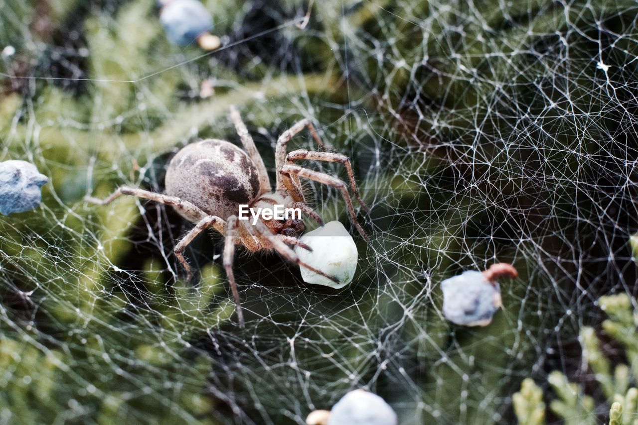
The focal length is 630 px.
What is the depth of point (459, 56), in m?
0.099
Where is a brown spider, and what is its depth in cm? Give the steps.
Pixel: (243, 183)
Edge pixels: (84, 198), (357, 192)
Span in pixels = √((357 − 84)² + (198 − 192)²) = 273 px
Real span ≈ 3.7 cm
Distance = focal length × real span / span in pixels = 630 × 3.7 / 273 = 8.5 cm
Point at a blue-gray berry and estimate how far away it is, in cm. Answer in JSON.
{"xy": [470, 299], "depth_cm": 7.0}
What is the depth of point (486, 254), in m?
0.075
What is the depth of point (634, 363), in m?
0.080
